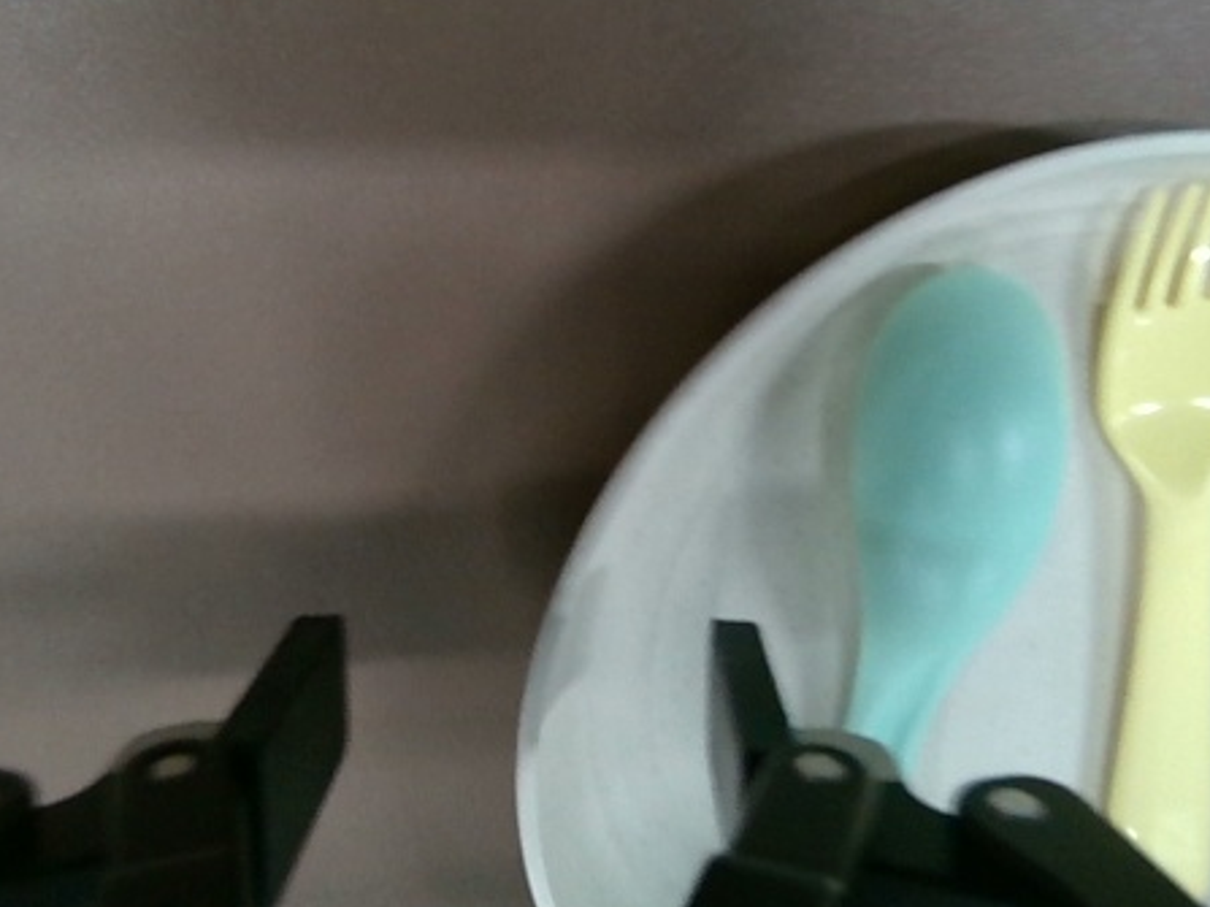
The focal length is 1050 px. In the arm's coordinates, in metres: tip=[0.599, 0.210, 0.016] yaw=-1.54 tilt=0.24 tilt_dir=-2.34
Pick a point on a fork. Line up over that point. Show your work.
Fork: pixel (1170, 442)
Where the gripper would land: (519, 690)
Offset right in the image ≈ 0.120 m
Offset up in the image ≈ 0.030 m
Image right, in the arm's axes = (cos(yaw), sin(yaw)) = (cos(-1.54), sin(-1.54)) = (0.031, -1.000)
Image up, in the arm's axes = (-sin(yaw), cos(yaw)) = (1.000, 0.031)
Move = offset right × image right + offset up × image up = 0.120 × (0.031, -1.000) + 0.030 × (1.000, 0.031) = (0.034, -0.119) m
New position = tip + move = (0.599, 0.210) + (0.034, -0.119) = (0.633, 0.091) m
Length of the move = √(0.034² + (-0.119)²) = 0.124 m
Already lined up (within 0.02 m)? 0.124 ≥ 0.02, so no
